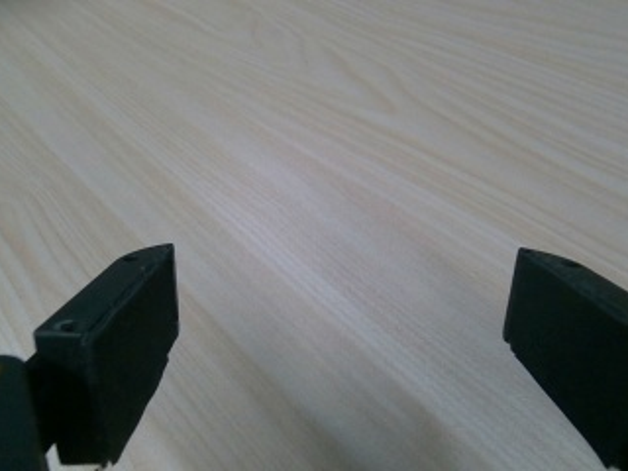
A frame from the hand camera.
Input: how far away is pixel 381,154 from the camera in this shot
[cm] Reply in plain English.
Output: Pixel 381,154 sits 19.6 centimetres from the camera.
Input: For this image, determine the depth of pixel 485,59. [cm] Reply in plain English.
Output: Pixel 485,59 sits 23.6 centimetres from the camera.
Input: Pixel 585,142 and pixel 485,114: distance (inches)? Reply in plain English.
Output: The segment joining pixel 585,142 and pixel 485,114 has a length of 1.8 inches.
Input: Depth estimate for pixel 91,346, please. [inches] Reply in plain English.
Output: The distance from the camera to pixel 91,346 is 2.4 inches.
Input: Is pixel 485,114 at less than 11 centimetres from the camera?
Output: no
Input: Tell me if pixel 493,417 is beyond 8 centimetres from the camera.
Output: yes
